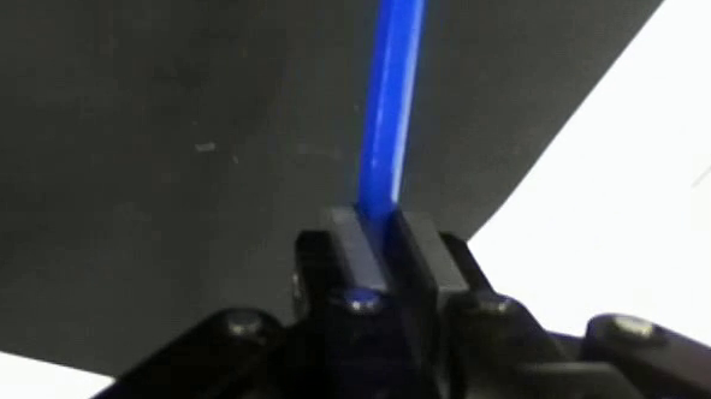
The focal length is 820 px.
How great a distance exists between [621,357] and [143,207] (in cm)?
11.5

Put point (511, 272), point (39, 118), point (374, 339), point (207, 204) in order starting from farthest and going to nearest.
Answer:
point (511, 272) > point (207, 204) > point (39, 118) > point (374, 339)

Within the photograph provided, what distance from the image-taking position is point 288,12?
172mm

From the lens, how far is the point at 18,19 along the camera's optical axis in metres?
0.16

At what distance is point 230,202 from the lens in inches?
7.88

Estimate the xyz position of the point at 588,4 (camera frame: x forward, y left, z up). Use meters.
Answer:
(0.186, -0.049, 0.042)

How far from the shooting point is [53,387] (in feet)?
0.76

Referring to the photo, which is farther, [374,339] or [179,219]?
[179,219]

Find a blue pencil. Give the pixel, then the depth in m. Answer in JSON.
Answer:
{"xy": [403, 10], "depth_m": 0.147}

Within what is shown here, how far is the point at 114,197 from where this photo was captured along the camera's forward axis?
0.630 ft

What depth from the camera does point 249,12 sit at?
0.558 ft

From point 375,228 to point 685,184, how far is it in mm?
105

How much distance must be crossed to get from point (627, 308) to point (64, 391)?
0.17m

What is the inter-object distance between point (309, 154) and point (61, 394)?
0.11 metres

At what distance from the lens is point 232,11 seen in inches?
6.64

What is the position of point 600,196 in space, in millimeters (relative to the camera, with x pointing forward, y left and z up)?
(228, -62, 1)

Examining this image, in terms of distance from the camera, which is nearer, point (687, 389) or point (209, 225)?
point (687, 389)

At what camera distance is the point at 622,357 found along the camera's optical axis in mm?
124
